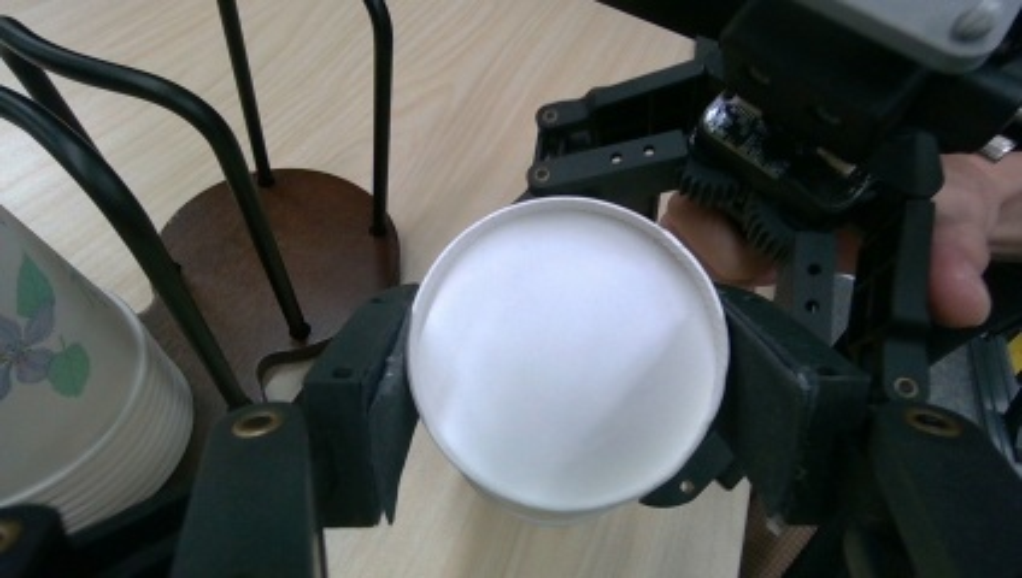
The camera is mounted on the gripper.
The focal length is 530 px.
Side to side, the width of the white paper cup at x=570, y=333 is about 5.1 centimeters.
